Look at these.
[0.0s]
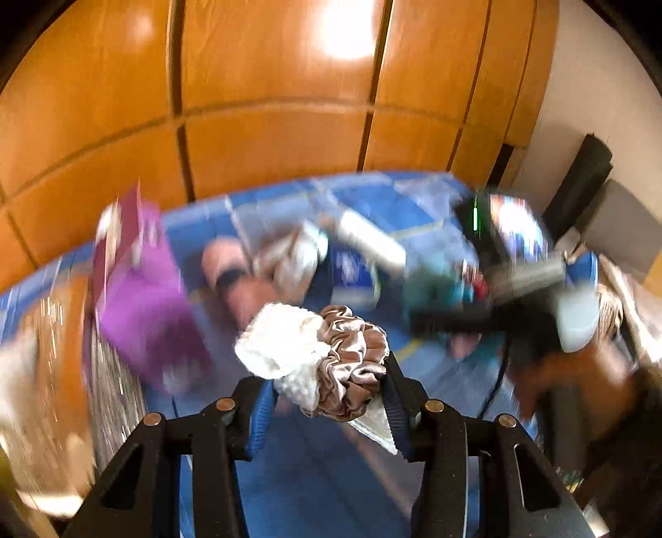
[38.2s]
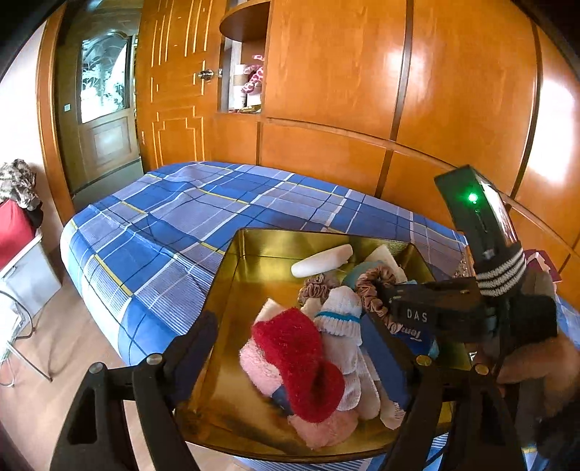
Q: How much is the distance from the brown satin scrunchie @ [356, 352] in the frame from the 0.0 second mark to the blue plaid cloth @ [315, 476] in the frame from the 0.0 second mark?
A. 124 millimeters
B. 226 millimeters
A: A
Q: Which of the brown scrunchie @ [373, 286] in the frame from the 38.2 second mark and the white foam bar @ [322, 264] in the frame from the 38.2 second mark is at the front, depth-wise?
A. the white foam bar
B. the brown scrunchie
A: B
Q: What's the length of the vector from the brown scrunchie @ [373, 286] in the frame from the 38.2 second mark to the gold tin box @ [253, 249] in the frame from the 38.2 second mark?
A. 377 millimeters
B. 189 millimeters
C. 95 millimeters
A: B
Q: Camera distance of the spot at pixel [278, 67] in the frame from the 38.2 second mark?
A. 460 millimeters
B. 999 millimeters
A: A
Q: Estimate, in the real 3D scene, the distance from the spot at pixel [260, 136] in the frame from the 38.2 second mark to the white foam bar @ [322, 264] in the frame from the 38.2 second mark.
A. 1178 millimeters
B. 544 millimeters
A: B
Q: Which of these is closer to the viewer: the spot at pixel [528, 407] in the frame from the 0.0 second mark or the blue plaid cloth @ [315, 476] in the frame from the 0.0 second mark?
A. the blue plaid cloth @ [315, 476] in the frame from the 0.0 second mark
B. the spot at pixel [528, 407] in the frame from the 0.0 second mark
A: B
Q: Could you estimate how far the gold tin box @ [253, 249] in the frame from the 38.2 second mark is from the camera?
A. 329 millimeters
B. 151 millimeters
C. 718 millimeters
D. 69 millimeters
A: A
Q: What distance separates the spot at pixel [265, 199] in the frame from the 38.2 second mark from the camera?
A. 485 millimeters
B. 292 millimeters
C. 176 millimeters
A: A
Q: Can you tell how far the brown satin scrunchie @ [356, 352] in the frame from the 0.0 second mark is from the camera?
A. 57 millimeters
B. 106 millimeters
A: B
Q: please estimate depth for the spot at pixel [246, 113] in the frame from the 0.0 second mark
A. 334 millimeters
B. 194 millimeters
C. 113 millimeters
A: A
